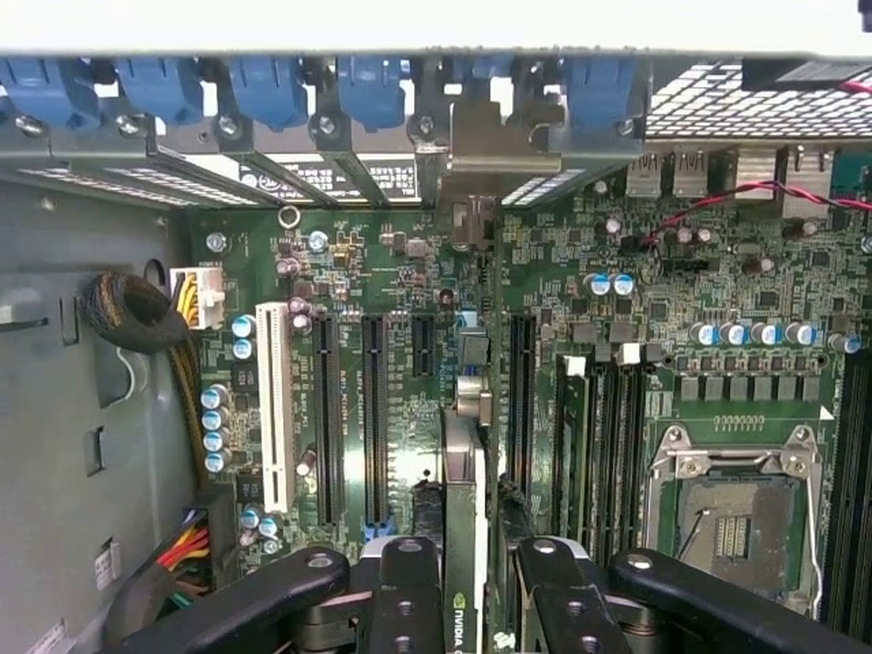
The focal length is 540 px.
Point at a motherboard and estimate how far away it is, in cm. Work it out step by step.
Pixel: (651, 387)
Edges: (202, 363), (839, 411)
Span in the image = sqrt((839 - 202)^2 + (411 - 363)^2) = 639 px
Real span ≈ 27.5 cm
Distance from the camera = focal length * real span / span in the image = 540 * 27.5 / 639 = 23.2 cm
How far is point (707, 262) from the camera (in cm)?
20.9
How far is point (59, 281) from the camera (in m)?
0.153
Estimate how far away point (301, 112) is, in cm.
10.3
